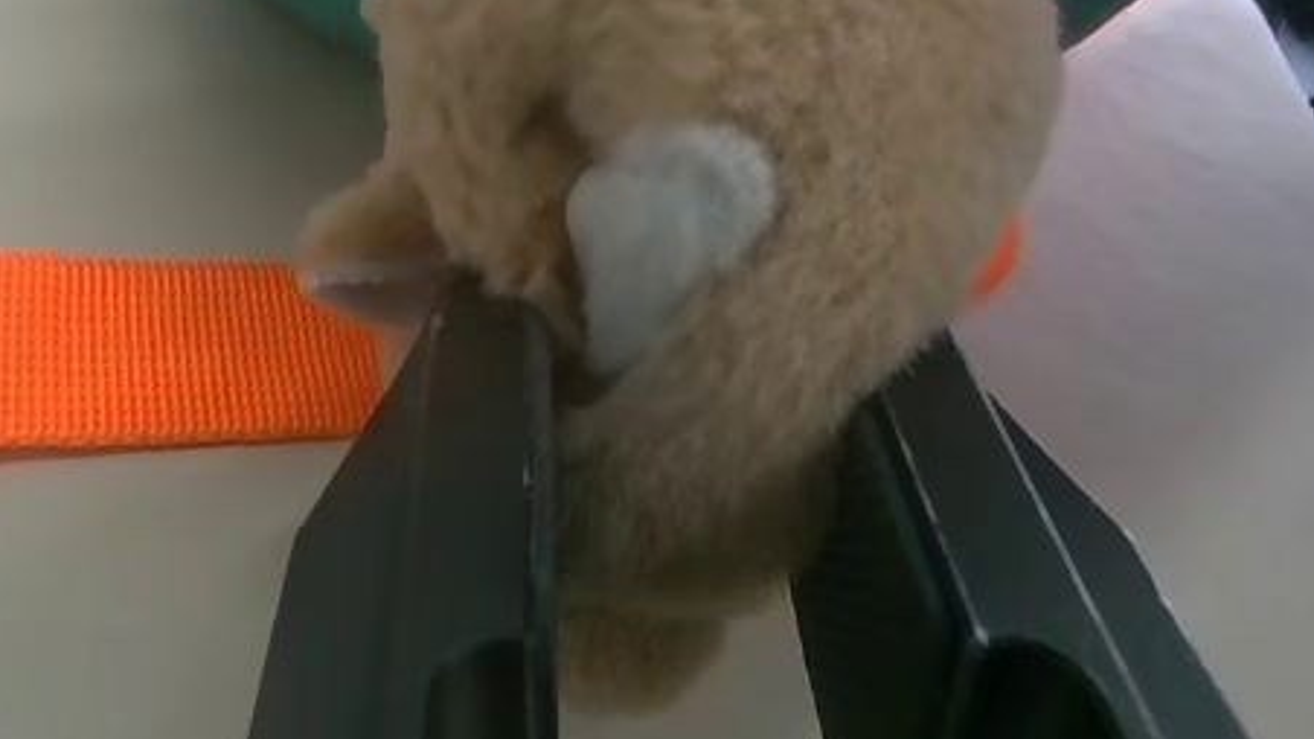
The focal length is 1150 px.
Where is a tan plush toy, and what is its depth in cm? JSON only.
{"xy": [707, 4], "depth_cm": 7.1}
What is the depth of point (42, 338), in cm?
13.7
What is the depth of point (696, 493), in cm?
7.1
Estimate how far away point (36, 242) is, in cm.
14.7
